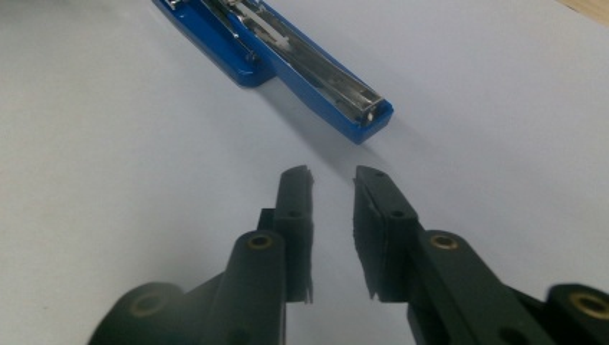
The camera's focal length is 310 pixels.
Between the surface at x=39, y=230 and the surface at x=42, y=26, the one lying at greater depth is the surface at x=42, y=26.
The distance from the camera to the surface at x=412, y=222 comes out to 73 mm.
The camera is separated from the surface at x=173, y=256 by 148 mm.
Along the camera's viewing axis, the surface at x=316, y=196 is 165 mm out.
The distance from the camera to the surface at x=22, y=203 comes out to 159 mm.
From the viewpoint of this photo, the surface at x=573, y=209 is 165 mm away.
